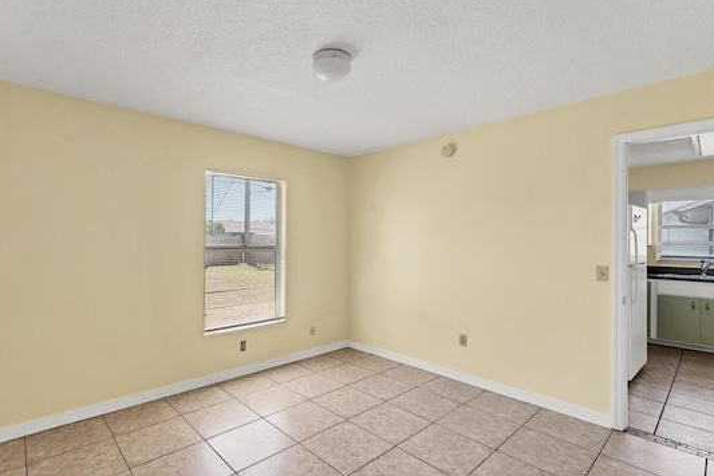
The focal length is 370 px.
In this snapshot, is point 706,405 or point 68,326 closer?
point 68,326

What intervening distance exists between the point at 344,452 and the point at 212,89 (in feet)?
8.85

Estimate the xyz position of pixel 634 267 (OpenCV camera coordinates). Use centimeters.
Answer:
(258, 28, 366)

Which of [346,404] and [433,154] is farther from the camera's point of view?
[433,154]

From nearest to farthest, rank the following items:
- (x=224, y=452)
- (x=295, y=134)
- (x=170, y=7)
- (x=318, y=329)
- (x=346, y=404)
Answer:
(x=170, y=7) < (x=224, y=452) < (x=346, y=404) < (x=295, y=134) < (x=318, y=329)

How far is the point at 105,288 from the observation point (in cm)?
286

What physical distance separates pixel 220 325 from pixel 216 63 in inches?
98.6

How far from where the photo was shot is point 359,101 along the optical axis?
296 centimetres

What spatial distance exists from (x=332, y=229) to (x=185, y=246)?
1.89 m

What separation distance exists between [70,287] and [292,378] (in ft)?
6.97

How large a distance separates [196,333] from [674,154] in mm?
5741

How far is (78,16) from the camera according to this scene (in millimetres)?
1748

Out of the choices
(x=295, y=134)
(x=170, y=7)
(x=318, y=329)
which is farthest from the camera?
(x=318, y=329)

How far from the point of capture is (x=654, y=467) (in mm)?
2397

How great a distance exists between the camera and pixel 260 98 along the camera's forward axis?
2.84 metres

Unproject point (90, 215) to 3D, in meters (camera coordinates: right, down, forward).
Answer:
(-2.12, -0.18, 2.79)

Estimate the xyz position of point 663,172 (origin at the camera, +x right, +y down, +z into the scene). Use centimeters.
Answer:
(414, -89, 533)

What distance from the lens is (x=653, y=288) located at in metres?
5.15

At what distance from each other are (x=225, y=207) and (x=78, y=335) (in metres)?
1.69

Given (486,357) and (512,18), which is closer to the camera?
(512,18)

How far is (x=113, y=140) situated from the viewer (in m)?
2.90

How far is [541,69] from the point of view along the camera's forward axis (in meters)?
2.47

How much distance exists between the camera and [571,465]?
7.83 feet
